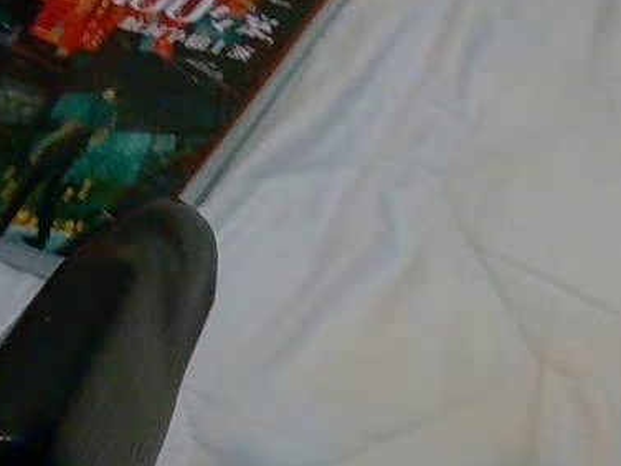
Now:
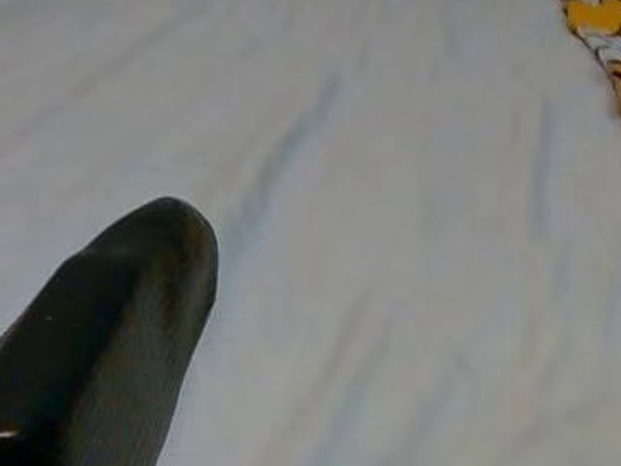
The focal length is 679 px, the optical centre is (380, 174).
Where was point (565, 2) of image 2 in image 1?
out of view
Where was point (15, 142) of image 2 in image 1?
out of view
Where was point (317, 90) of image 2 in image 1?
out of view
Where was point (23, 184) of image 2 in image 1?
out of view
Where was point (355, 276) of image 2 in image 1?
out of view
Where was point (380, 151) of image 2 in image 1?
out of view
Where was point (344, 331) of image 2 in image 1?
out of view
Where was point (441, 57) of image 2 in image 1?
out of view
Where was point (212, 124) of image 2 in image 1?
out of view
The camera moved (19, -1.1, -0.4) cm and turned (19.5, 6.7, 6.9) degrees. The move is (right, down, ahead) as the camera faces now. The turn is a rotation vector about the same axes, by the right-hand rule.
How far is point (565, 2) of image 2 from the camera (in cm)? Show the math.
In image 1: out of view, so can't triangulate
Depth ≈ 87.9 cm
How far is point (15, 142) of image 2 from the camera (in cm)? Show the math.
In image 1: out of view, so can't triangulate
Depth ≈ 47.4 cm
